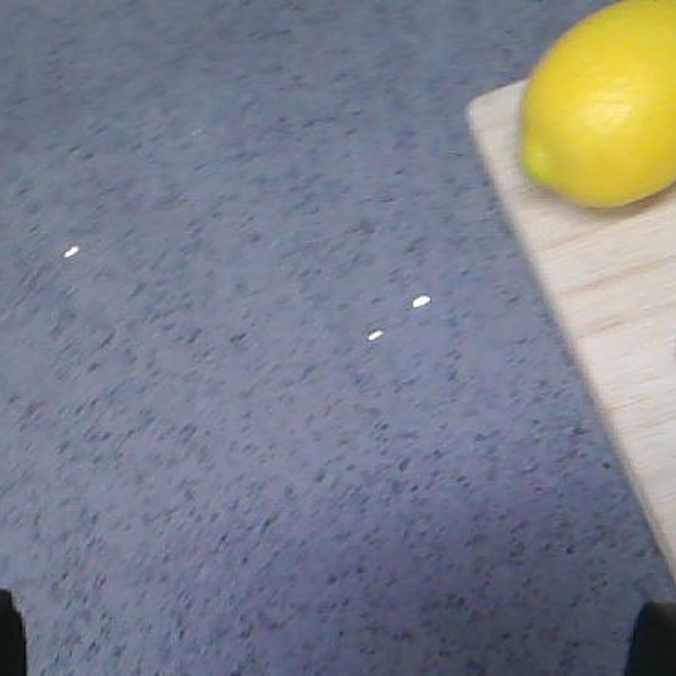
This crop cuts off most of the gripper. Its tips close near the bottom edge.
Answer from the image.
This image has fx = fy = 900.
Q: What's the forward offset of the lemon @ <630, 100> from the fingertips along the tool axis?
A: 22.3 cm
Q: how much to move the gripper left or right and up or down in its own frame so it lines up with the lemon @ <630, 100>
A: right 10.4 cm / up 6.0 cm
